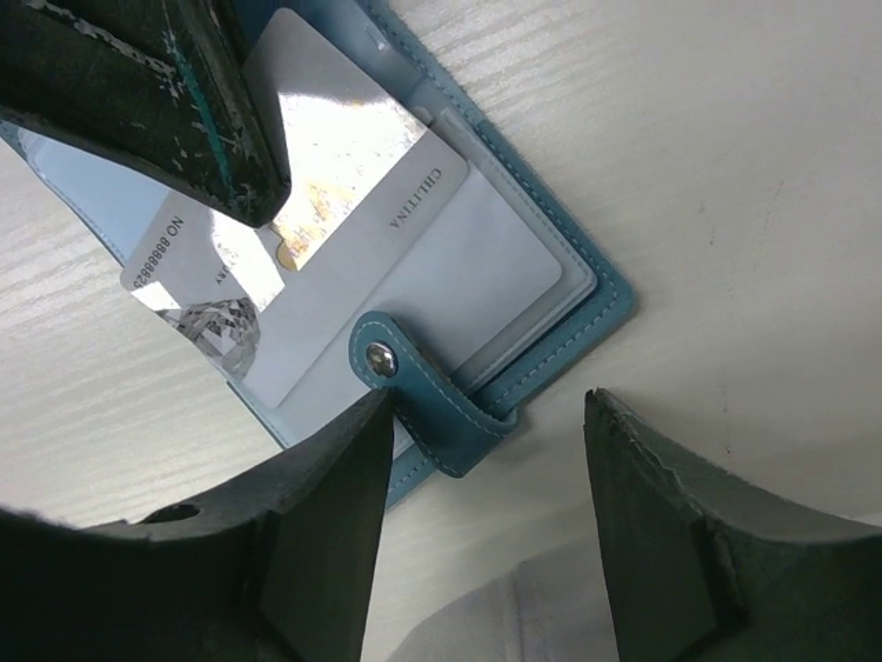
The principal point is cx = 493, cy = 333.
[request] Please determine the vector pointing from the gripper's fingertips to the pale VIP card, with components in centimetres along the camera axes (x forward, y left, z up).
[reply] (0.5, 6.0, 2.8)
